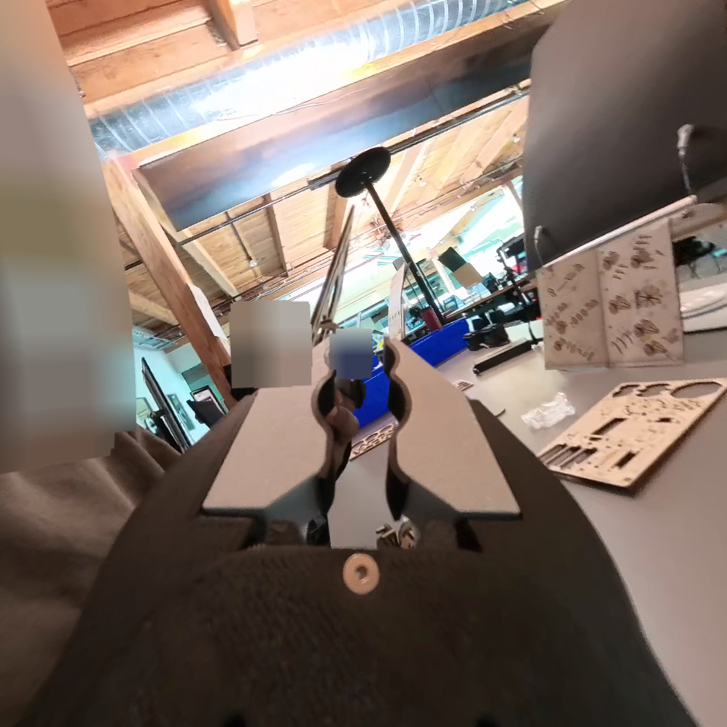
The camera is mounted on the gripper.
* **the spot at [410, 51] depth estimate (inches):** 98
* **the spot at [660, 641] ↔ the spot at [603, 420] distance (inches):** 8
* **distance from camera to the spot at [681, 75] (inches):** 13
